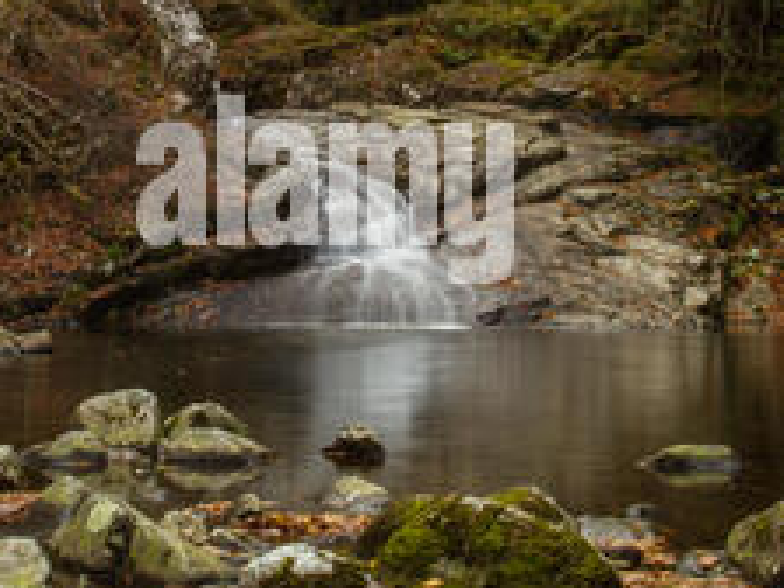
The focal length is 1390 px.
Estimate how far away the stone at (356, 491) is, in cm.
756.1
